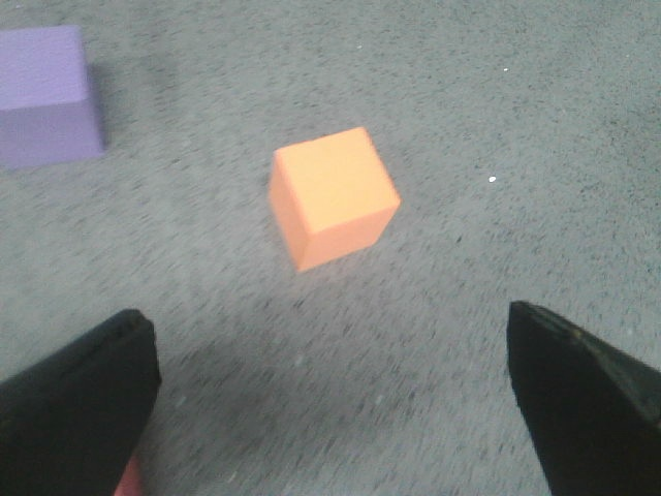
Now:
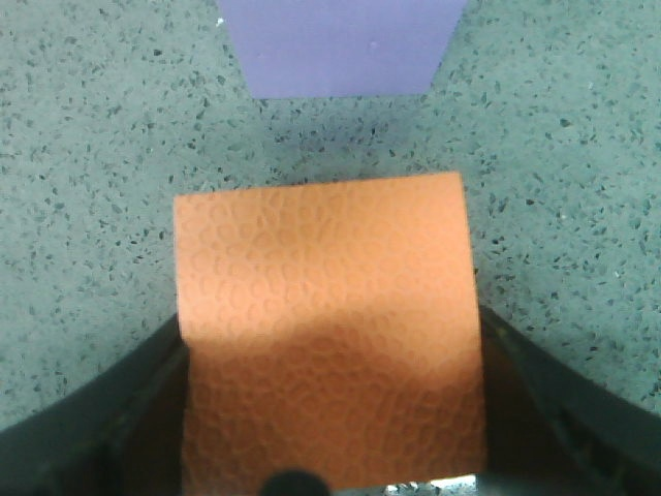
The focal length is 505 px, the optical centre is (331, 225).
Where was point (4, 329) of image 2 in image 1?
out of view
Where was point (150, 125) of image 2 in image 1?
out of view
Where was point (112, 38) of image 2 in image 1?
out of view
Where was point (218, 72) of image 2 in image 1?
out of view
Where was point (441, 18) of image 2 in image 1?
[64, 110]
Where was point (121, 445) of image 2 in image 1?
on the gripper
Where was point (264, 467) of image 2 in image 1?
out of view
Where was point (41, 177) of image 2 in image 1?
out of view
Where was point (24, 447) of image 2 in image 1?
on the gripper
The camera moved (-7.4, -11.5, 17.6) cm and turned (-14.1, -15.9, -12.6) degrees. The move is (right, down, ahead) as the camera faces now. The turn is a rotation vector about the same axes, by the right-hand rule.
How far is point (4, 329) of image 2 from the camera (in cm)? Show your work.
In image 1: out of view, so can't triangulate
Depth ~ 15.8 cm
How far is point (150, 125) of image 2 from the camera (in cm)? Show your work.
In image 1: out of view, so can't triangulate
Depth ~ 17.0 cm
